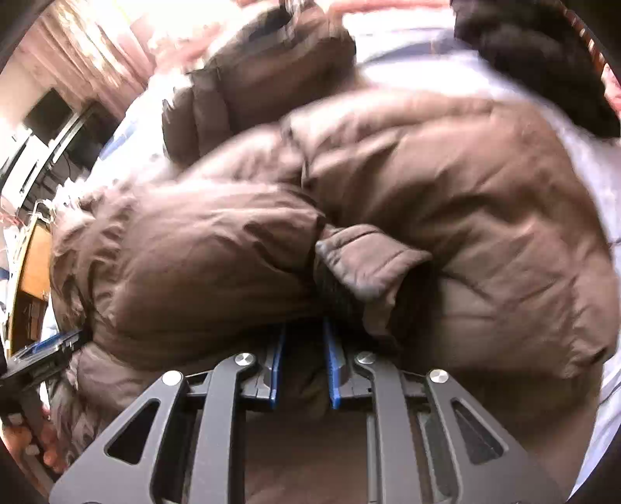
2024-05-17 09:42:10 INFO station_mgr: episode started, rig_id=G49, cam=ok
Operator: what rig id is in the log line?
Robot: rig id is G49
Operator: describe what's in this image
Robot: A wrist or hand-held camera view of a gripper's open jaws over a puffy brown jacket spread on a bed, with another gripper at the left edge and more dark clothing behind.
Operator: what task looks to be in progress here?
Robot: Looks like folding or arranging a puffy brown jacket on a bed with grippers.
Operator: What distance separates the jacket @ (446, 174) from the sleeve cuff @ (369, 264)?
Robot: ~4.6 cm
